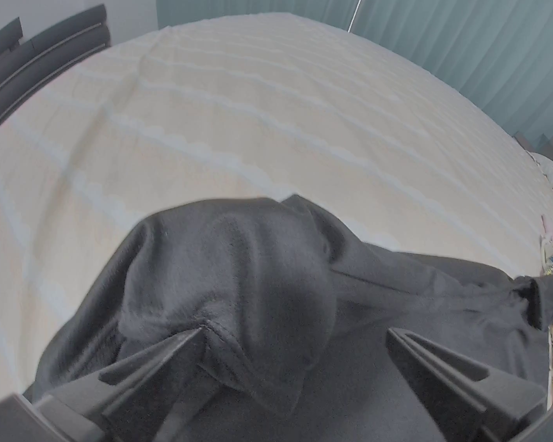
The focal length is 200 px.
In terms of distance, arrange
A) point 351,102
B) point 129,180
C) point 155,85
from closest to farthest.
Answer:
1. point 129,180
2. point 155,85
3. point 351,102

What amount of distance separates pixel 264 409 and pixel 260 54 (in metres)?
0.453

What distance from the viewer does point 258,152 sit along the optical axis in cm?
16.9

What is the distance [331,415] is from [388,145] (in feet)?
0.848

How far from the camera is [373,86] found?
31.2cm

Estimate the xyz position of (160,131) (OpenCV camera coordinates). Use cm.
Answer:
(-10.8, -8.4, 16.9)

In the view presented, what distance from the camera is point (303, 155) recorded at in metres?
0.175

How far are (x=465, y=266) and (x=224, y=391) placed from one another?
21.1 cm

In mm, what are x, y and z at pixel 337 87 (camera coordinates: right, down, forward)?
(89, -206, 271)

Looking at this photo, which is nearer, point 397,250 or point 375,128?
point 397,250

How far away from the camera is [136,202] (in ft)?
0.426

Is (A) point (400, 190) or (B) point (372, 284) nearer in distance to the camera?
(B) point (372, 284)

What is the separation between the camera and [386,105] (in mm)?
274

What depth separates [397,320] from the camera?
10.7 cm

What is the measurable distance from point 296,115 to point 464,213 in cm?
22.7

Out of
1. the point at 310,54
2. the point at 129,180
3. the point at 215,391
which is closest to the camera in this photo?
the point at 215,391

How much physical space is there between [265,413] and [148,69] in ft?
1.351

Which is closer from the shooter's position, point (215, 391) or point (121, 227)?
point (215, 391)

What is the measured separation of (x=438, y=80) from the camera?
2.049 feet

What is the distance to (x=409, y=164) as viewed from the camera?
20.2 centimetres

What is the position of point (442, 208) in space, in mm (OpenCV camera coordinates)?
(178, -16, 176)

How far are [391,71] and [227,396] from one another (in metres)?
0.696

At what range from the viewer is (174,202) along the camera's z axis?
13.4 cm
